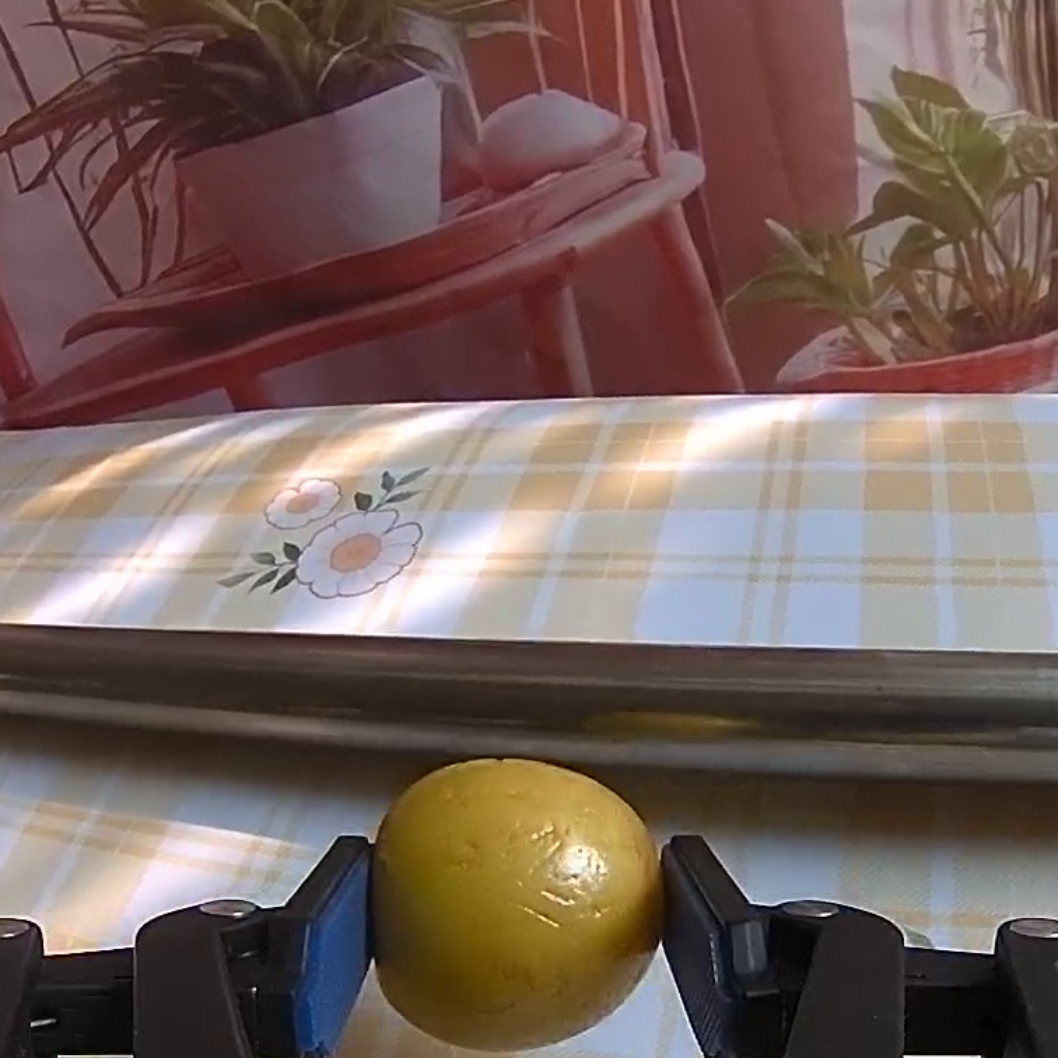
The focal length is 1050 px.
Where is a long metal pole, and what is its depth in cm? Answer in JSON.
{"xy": [921, 715], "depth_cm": 19.5}
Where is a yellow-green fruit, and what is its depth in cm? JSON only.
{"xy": [517, 879], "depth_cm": 12.7}
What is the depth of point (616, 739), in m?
0.219
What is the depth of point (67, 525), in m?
0.377
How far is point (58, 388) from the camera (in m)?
0.545
